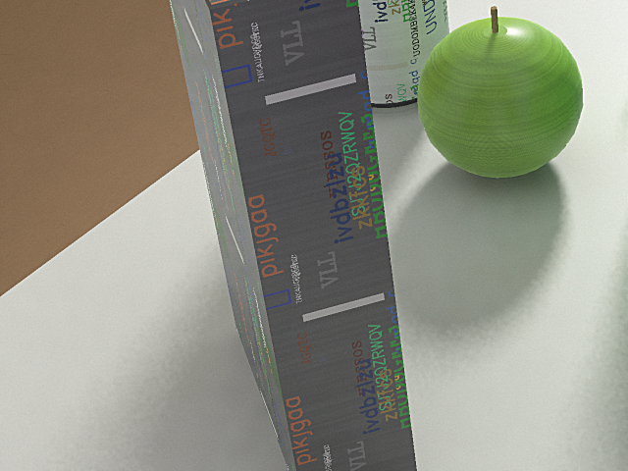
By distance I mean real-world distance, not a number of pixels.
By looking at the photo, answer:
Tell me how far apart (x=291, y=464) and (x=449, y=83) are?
17.2 cm

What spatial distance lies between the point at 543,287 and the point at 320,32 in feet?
0.66

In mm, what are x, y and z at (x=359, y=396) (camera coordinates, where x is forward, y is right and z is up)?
(485, 14, -48)

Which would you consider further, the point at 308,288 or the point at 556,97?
the point at 556,97

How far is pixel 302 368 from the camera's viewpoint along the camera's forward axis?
1.551 ft

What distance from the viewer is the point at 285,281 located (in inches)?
17.83

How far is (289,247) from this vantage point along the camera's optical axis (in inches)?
17.58

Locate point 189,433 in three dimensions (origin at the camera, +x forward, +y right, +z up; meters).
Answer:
(0.544, -0.042, -0.066)

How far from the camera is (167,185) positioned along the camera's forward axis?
66.1 cm

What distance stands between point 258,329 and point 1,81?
1800 millimetres

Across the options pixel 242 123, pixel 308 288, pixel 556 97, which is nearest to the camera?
pixel 242 123

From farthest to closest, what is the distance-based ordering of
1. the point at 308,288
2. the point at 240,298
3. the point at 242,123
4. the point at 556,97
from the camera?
the point at 556,97, the point at 240,298, the point at 308,288, the point at 242,123

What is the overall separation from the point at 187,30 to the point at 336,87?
0.217 ft

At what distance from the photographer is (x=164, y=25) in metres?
2.30

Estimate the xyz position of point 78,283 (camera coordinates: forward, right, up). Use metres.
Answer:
(0.617, -0.090, -0.018)

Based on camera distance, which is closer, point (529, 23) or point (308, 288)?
point (308, 288)

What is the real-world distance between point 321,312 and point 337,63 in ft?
0.26

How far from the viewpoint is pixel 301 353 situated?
46.9cm

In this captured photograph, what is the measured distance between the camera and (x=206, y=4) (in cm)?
40.2

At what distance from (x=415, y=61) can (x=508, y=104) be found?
0.08 metres

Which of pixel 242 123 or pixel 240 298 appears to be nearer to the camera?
pixel 242 123

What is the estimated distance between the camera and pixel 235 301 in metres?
0.56

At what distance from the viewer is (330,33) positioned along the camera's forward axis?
41.2 centimetres
